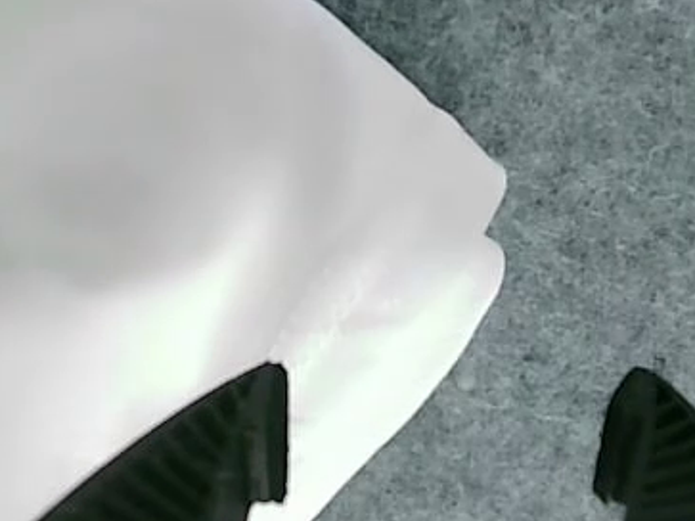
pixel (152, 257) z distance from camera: 15 cm
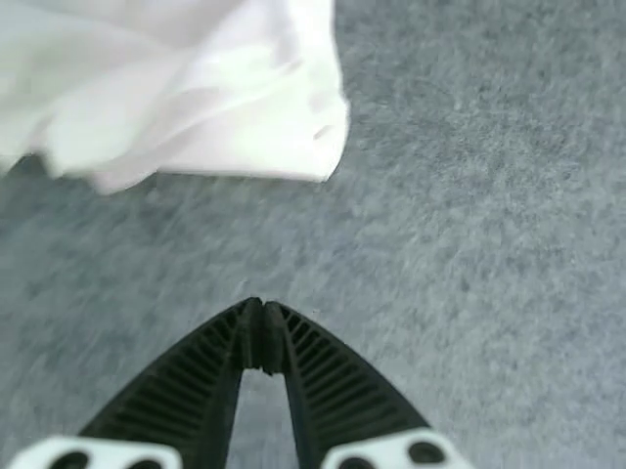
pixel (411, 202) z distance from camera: 22 cm
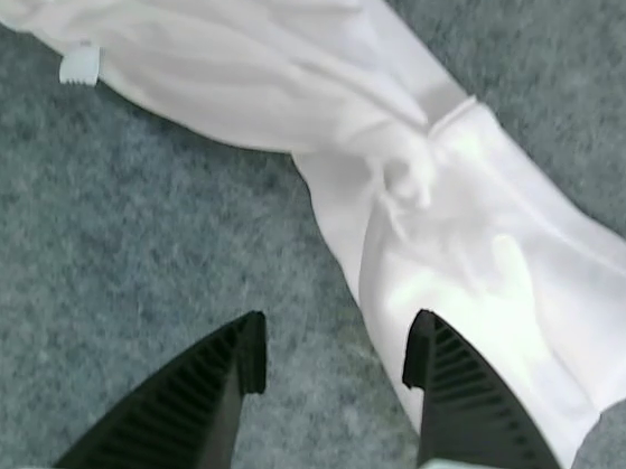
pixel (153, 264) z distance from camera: 20 cm
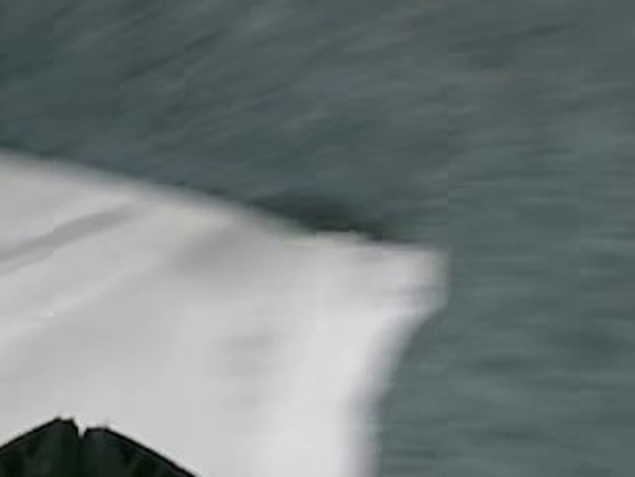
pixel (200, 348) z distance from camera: 26 cm
